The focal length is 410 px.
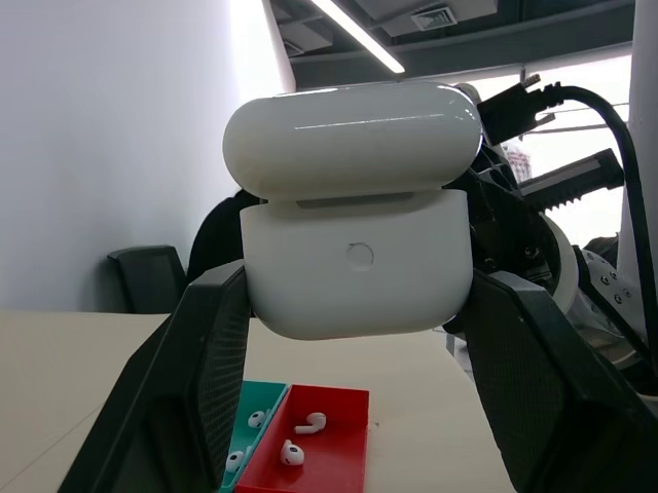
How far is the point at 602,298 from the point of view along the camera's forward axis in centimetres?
21.0

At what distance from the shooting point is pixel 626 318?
21.1 cm

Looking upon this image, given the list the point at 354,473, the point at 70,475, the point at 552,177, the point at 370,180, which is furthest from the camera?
the point at 354,473

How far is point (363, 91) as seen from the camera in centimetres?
7.6

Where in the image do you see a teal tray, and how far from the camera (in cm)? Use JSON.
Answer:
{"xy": [266, 396], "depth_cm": 40.3}

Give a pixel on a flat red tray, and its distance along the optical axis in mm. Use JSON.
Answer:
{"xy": [345, 462], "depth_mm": 336}

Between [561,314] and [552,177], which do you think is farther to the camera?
[552,177]

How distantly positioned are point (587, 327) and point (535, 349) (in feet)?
0.595

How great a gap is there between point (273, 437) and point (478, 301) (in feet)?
0.962

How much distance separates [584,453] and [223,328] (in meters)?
0.062

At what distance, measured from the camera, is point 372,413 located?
1.454 ft

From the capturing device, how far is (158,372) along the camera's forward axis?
6.2 centimetres

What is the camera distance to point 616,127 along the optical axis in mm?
154

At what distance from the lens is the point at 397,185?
79 millimetres

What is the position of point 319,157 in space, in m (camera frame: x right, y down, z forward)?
(-0.002, -0.017, 0.074)

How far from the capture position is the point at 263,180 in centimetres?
7.8

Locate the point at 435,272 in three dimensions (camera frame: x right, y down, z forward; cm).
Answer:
(2.3, 0.5, 8.6)

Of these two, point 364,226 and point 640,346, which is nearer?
point 364,226

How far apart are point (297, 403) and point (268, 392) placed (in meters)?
0.033
